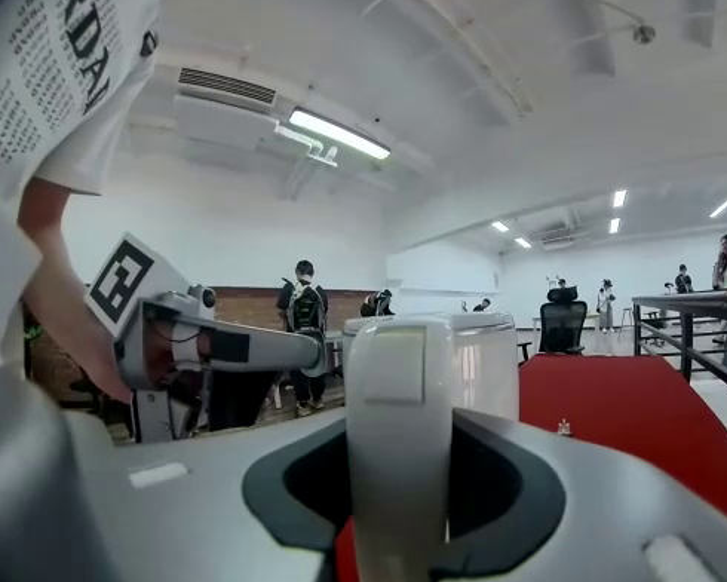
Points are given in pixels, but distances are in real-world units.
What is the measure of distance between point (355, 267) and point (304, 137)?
6.716 ft

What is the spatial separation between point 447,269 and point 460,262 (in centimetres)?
57.4

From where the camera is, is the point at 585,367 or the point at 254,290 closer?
the point at 585,367

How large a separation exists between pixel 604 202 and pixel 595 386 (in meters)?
5.353

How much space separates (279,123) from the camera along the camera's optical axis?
1909mm

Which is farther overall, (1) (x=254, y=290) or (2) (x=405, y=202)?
(2) (x=405, y=202)

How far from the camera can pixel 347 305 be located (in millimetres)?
3501

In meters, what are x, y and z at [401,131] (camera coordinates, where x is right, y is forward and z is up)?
(0.400, 2.419, 1.996)

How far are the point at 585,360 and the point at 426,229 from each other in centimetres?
280.7

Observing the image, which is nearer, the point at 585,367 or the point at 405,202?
the point at 585,367

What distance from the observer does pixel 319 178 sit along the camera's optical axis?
3.244 meters

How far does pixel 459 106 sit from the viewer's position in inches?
76.90

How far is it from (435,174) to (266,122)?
2.321 meters

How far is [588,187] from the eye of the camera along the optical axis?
1360 millimetres

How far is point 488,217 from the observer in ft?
7.565

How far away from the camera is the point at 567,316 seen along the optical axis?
141.6cm

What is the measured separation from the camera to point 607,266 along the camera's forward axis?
3.195 meters

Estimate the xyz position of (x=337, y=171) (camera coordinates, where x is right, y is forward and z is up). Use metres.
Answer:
(-0.423, 3.105, 1.751)

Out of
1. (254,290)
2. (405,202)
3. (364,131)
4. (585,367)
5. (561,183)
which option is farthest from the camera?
(405,202)

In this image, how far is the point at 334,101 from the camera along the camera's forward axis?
2016 millimetres

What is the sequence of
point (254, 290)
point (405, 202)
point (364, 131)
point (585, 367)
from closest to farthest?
point (585, 367)
point (364, 131)
point (254, 290)
point (405, 202)

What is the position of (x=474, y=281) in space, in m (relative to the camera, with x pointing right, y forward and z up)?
(2.751, 5.100, 0.261)

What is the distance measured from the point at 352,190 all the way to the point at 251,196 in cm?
160.5
